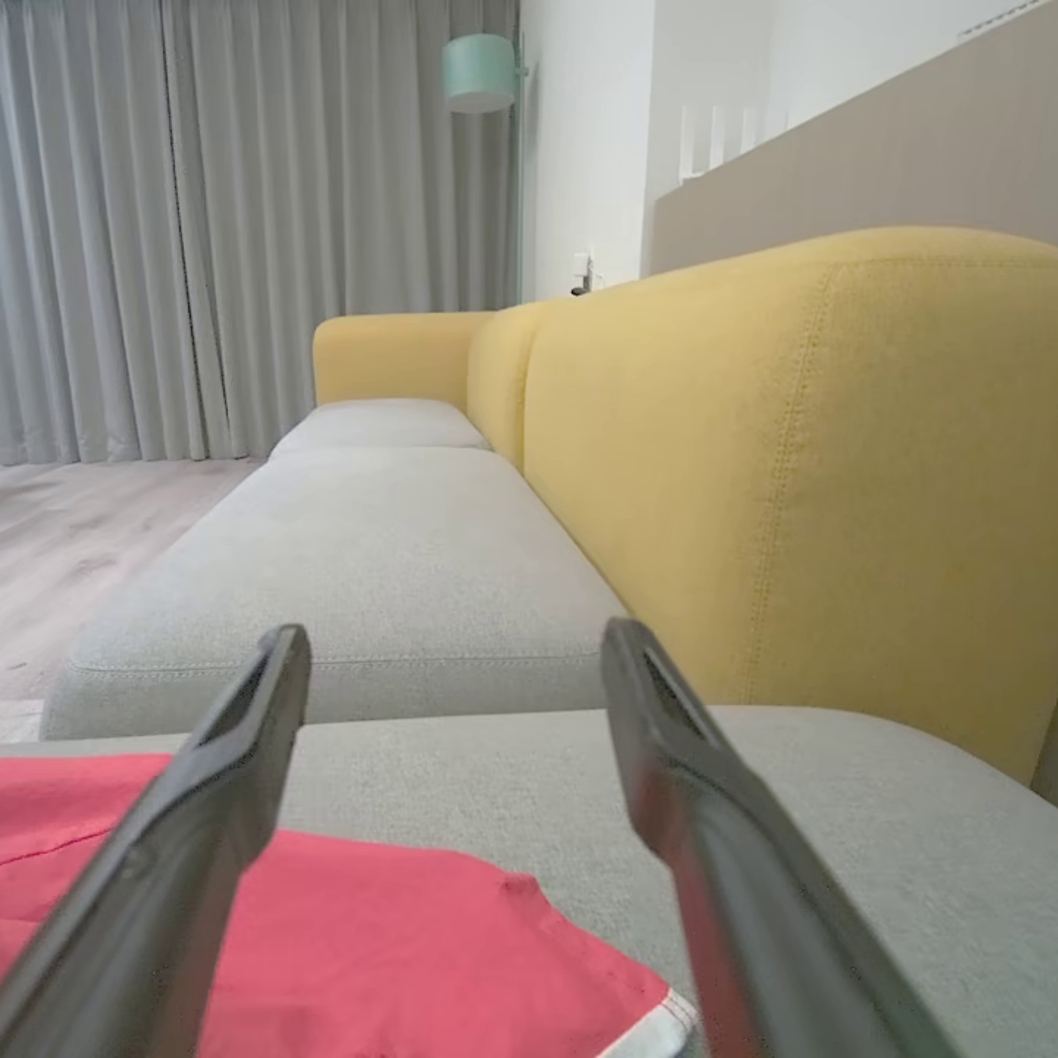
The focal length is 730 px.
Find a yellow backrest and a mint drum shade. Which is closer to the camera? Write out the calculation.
Yellow backrest: at (828, 409), depth ≈ 51.8 cm
Mint drum shade: at (481, 56), depth ≈ 268.3 cm
Compare the depths: 51.8 < 268.3
Answer: yellow backrest
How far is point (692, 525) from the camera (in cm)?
64.4
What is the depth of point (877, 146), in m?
0.870
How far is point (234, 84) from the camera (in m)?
3.151
